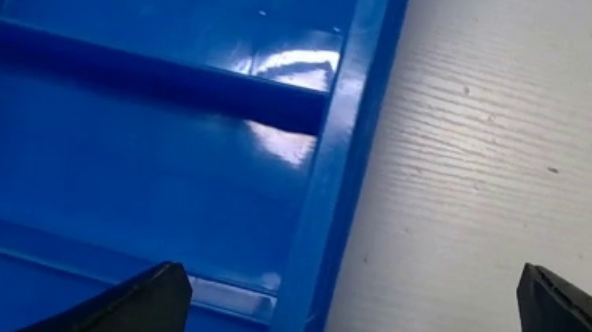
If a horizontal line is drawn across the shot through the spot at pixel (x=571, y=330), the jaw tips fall above it.
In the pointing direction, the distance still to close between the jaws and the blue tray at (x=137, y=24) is 161 mm.
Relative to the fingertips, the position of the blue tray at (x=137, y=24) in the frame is higher.
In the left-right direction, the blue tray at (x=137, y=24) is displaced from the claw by 105 mm to the left.
